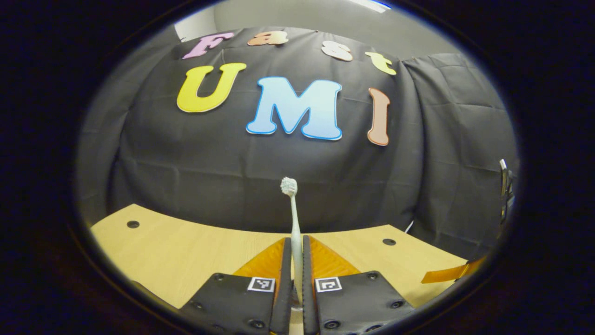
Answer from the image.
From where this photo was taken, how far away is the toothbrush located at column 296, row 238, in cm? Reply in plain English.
The distance from the camera to the toothbrush located at column 296, row 238 is 11.9 cm.
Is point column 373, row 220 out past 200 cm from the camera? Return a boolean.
false
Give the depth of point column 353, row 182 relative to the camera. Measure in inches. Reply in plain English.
The camera sees point column 353, row 182 at a depth of 24.4 in.
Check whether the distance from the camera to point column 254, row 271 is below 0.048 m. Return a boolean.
false
